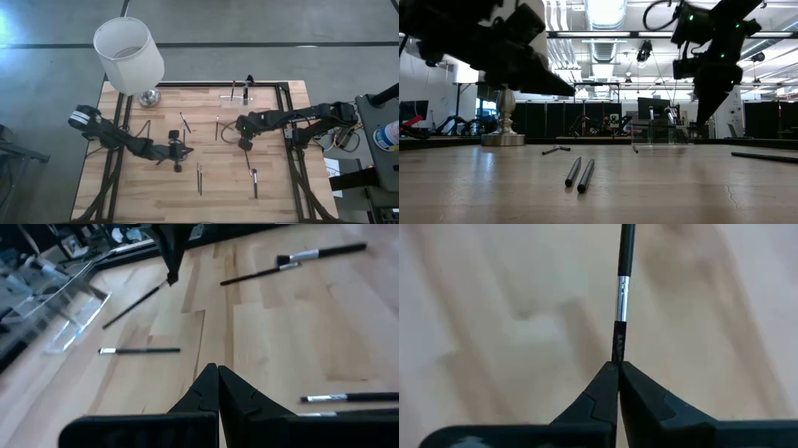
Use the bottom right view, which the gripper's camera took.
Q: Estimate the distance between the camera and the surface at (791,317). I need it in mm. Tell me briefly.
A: Somewhere near 159 mm.
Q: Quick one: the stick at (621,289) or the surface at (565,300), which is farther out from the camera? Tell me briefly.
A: the surface at (565,300)
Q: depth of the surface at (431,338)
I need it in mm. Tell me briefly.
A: I'd estimate 155 mm.
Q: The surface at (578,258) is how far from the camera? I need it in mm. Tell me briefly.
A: I'd say 155 mm.
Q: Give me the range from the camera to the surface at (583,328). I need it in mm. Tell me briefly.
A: I'd say 157 mm.
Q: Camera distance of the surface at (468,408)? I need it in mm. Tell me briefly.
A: Somewhere near 157 mm.
